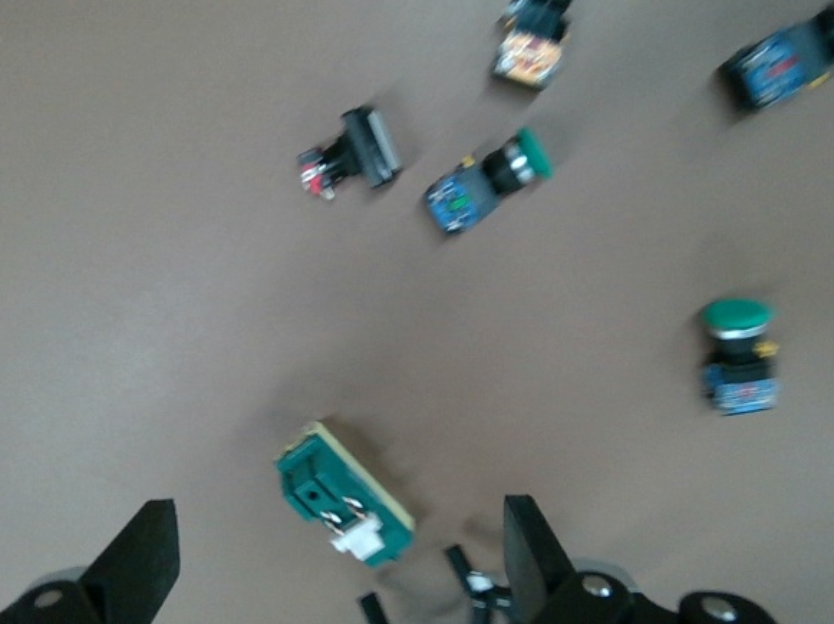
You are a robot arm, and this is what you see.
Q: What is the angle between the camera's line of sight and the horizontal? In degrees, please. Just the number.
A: 72
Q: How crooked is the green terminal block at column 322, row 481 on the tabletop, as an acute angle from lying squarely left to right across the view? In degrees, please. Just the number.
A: 50
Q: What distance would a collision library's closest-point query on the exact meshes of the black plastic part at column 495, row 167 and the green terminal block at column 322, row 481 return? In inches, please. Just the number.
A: 8.5
